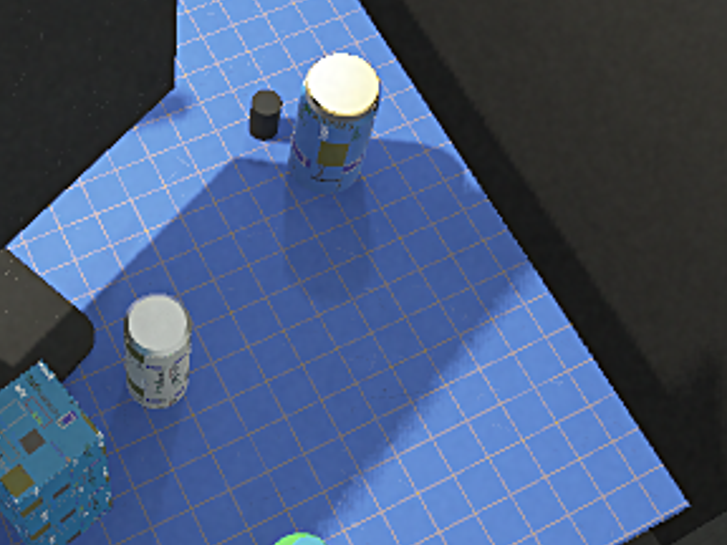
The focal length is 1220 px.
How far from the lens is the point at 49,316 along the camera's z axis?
1.064 m

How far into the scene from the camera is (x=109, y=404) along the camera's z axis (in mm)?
1051

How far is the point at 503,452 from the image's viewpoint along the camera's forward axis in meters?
1.088

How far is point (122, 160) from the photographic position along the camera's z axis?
1.149 m

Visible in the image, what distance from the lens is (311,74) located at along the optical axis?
3.439ft

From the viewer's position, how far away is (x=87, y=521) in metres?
0.985

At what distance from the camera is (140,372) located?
97.7cm

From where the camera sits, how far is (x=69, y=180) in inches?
39.12

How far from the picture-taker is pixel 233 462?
1048 millimetres
